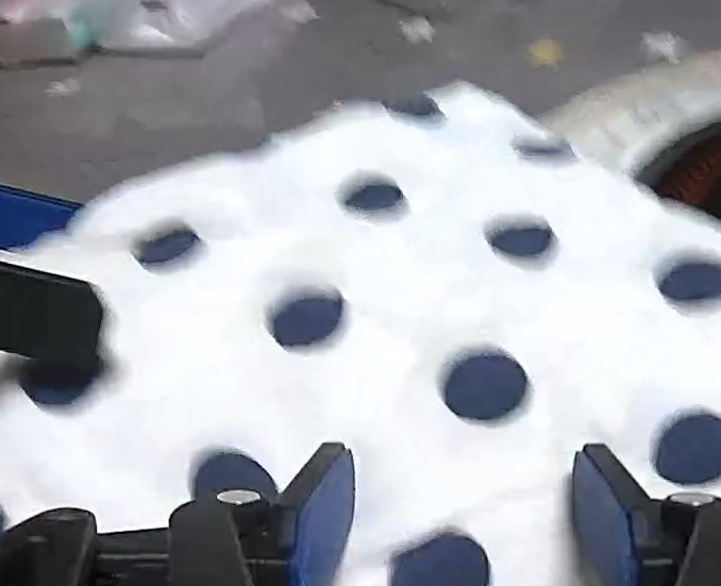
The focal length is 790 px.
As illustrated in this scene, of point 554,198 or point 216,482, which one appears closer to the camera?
point 216,482

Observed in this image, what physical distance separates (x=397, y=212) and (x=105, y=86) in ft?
0.90

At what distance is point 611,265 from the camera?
205 millimetres

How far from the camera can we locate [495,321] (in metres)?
0.19

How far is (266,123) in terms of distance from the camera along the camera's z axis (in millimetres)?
362

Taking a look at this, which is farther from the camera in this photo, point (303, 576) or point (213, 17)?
point (213, 17)

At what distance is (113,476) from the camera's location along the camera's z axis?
0.15 meters

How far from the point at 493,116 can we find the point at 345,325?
0.371ft

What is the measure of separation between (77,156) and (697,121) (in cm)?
29.2

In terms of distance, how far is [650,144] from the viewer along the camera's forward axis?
1.003ft

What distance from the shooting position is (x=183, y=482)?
14.9 cm

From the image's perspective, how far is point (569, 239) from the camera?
0.21m

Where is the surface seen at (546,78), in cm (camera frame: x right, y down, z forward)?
(8.6, -10.1, 35.6)

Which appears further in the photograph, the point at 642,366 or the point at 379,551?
the point at 642,366

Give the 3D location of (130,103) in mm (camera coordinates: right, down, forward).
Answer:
(-126, -100, 407)

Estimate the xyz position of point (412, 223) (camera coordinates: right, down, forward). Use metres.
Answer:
(0.015, -0.020, 0.229)

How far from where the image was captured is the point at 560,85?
34.9 cm

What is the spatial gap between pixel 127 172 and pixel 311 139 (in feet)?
0.41

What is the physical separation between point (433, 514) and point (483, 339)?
55 mm

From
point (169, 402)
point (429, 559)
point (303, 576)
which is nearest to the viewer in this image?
point (303, 576)

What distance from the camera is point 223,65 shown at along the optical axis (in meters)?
0.42

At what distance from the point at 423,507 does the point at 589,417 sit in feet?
0.13

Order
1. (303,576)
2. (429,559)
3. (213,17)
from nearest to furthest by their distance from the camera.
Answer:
(303,576)
(429,559)
(213,17)
